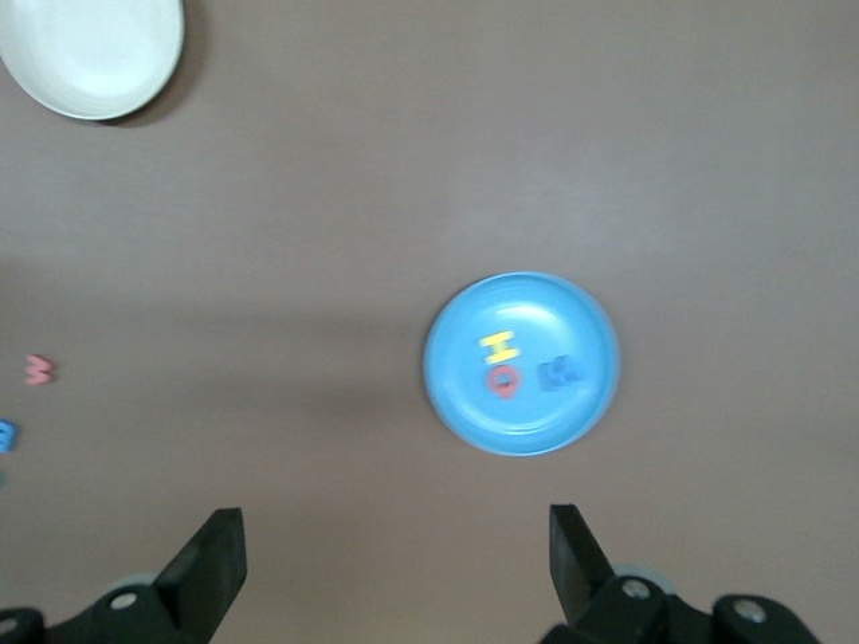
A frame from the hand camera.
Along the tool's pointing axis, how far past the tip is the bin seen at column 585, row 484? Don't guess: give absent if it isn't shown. absent
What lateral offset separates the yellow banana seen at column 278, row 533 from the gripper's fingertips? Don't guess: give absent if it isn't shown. absent
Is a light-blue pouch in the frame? No
